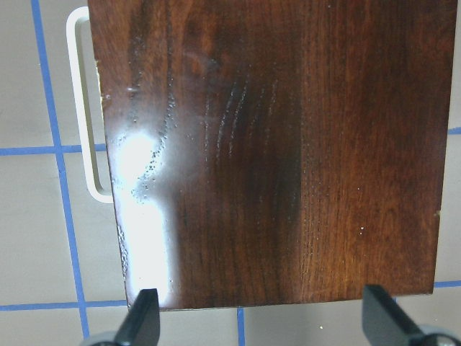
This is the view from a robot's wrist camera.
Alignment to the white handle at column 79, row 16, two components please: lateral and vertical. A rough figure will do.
6 inches left / 7 inches up
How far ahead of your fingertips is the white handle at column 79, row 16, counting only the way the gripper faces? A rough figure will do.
6 inches
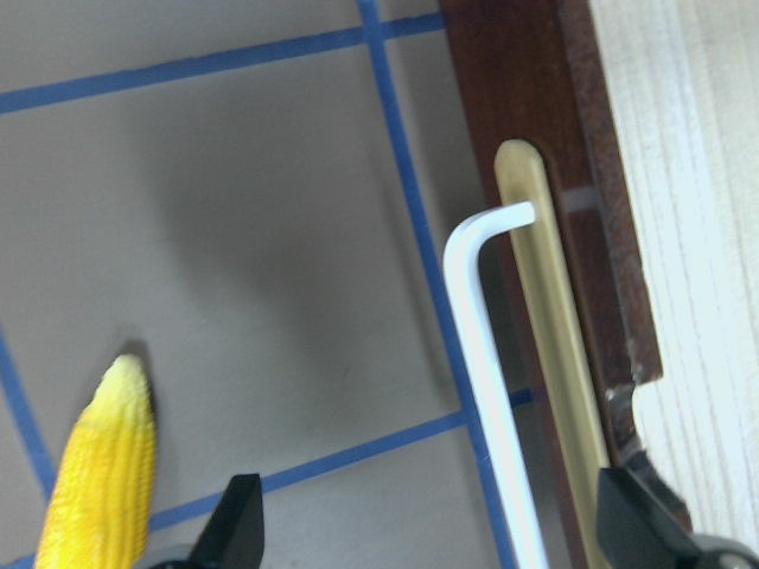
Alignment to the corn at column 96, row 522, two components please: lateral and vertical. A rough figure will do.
6 inches left / 3 inches down
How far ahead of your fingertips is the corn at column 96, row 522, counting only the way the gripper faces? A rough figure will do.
4 inches
